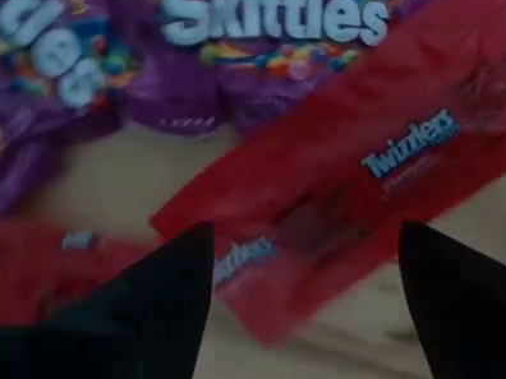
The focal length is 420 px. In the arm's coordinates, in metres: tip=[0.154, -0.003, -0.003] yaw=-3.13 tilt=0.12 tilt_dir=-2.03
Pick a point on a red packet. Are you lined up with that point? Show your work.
Red packet: pixel (383, 175)
Where the gripper would land: (297, 229)
Gap right in the picture ≈ 0.022 m
Gap up in the picture ≈ 0.016 m
Picture right, in the arm's axes = (cos(yaw), sin(yaw)) = (cos(-3.13), sin(-3.13)) = (-1.000, -0.012)
Picture up, in the arm's axes = (-sin(yaw), cos(yaw)) = (0.012, -1.000)
Move = gap right × picture right + gap up × picture up = 0.022 × (-1.000, -0.012) + 0.016 × (0.012, -1.000) = (-0.022, -0.016) m
Target = tip + move = (0.154, -0.003) + (-0.022, -0.016) = (0.132, -0.019) m
Length of the move = √((-0.022)² + (-0.016)²) = 0.027 m
Lined up (within 0.02 m)? 0.027 ≥ 0.02, so no
